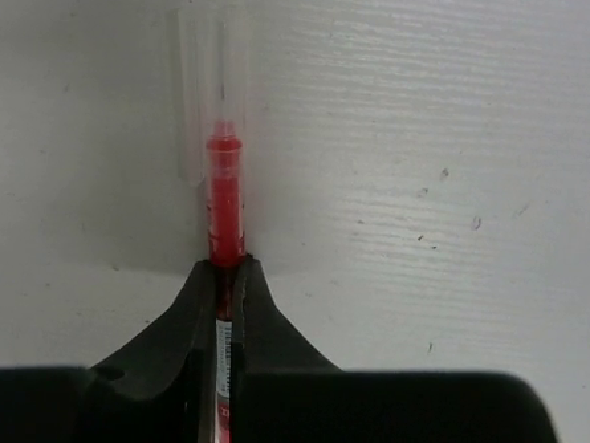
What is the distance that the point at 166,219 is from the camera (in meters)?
0.14

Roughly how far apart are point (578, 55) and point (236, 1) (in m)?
0.09

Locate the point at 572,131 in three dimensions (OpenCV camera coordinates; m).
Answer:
(0.072, -0.024, 0.142)

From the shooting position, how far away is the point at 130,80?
125 millimetres

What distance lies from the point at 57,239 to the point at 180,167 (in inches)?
1.66

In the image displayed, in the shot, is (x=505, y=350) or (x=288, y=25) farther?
(x=505, y=350)

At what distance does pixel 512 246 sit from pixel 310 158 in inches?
2.59

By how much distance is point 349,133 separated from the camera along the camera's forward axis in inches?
5.39

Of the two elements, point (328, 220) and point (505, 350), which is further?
point (505, 350)

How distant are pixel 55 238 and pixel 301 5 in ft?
0.30

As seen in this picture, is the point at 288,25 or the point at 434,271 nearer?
the point at 288,25

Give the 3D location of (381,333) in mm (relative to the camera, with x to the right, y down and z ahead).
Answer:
(27, 35, 169)

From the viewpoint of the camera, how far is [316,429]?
0.106 ft

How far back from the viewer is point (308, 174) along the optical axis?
141 millimetres

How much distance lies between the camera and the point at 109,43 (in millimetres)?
121

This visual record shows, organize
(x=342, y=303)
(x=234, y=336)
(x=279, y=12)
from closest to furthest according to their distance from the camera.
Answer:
(x=234, y=336), (x=279, y=12), (x=342, y=303)

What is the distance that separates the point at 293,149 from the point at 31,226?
7.6 cm

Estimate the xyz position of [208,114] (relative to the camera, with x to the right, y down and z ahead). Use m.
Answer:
(-0.022, -0.027, 0.131)

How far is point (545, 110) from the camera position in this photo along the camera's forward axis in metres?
0.14

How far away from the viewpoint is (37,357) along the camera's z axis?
16.3cm

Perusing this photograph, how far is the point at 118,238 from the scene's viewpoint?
0.476ft

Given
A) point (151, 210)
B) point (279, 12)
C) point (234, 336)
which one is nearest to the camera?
point (234, 336)

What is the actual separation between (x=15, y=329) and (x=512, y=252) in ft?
0.50
